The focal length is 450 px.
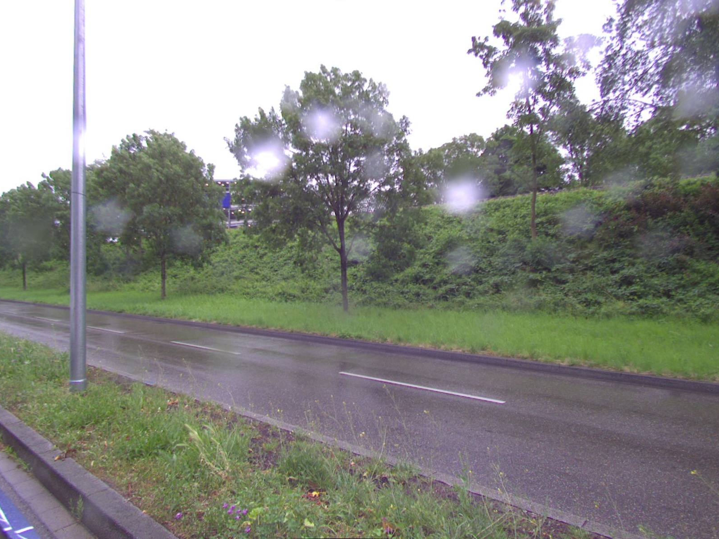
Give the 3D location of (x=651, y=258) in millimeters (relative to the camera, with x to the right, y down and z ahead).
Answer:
(10733, -393, 16897)

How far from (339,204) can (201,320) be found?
6.77 meters

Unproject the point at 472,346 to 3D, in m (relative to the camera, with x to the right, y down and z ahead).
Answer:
(2.49, 1.66, 10.04)

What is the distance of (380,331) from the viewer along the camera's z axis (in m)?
12.0

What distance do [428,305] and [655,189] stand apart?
1209cm

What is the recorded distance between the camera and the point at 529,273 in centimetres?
1829

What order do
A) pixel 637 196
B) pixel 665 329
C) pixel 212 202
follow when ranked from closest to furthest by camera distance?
pixel 665 329
pixel 637 196
pixel 212 202

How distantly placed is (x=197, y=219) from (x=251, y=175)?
964 centimetres

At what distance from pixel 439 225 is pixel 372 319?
1238cm

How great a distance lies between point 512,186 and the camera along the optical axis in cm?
4740

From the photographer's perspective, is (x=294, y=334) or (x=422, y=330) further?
(x=294, y=334)

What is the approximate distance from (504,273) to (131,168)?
67.4 feet

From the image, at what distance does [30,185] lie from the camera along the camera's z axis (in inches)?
1321

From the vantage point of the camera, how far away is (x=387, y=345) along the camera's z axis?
438 inches

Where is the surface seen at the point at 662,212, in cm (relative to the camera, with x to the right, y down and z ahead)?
(1226, -225, 1862)

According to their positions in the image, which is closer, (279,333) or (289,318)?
(279,333)

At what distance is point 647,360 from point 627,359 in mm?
309

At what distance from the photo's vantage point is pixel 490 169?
18559 millimetres

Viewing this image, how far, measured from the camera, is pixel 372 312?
17.4 meters

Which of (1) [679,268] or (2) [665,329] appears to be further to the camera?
(1) [679,268]

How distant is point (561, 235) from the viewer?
2034 centimetres

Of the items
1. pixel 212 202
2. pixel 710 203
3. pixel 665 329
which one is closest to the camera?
pixel 665 329

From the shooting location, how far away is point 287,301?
75.5 ft
